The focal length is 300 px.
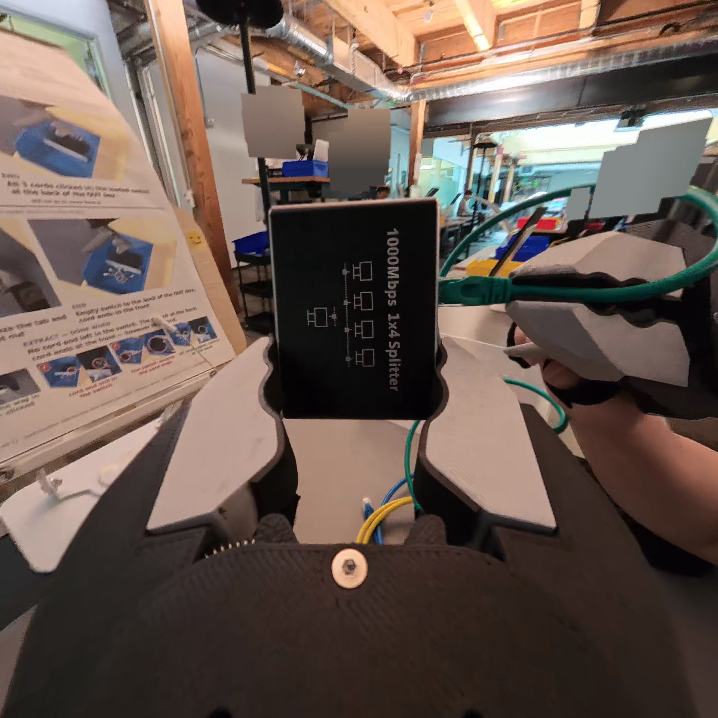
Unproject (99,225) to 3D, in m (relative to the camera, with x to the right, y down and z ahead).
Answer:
(-0.273, -0.141, 0.317)

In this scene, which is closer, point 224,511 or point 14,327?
point 224,511

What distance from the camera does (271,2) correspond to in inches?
56.31

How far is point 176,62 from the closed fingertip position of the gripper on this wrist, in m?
3.271

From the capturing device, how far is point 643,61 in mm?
3837

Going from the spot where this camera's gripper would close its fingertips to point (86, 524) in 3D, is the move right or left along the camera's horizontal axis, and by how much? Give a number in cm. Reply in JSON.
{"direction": "left", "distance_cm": 5.4}

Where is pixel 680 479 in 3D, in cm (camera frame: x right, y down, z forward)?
(26.5, 10.0, 24.8)

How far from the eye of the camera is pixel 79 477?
15.86 inches

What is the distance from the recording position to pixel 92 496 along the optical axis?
15.05 inches

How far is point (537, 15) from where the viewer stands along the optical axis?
4189 mm

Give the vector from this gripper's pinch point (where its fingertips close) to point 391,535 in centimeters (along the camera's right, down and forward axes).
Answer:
(3.8, 21.1, 20.0)

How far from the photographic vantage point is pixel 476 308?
1.214 m

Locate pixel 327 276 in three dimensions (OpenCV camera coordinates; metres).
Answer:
(-0.012, -0.031, 0.113)

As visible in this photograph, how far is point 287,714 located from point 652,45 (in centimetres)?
645.0

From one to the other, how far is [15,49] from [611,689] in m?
0.616

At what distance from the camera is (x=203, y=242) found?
0.410 m

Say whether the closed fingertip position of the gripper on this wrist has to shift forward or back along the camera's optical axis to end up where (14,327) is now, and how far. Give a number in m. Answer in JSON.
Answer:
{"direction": "forward", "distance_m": 0.119}

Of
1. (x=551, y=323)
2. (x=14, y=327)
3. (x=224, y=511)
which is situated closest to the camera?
(x=224, y=511)

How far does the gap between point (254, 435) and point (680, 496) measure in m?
0.356

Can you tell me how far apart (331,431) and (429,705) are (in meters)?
0.475

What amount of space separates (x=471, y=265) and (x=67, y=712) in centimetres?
157.6

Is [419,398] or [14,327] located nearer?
[419,398]

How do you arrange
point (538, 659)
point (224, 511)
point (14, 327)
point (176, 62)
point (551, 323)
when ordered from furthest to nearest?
point (176, 62) → point (14, 327) → point (551, 323) → point (224, 511) → point (538, 659)

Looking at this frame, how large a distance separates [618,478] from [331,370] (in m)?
0.306

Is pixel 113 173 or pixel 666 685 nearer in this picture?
pixel 666 685

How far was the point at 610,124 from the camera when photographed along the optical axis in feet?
16.037

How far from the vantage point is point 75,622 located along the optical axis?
1.86 inches
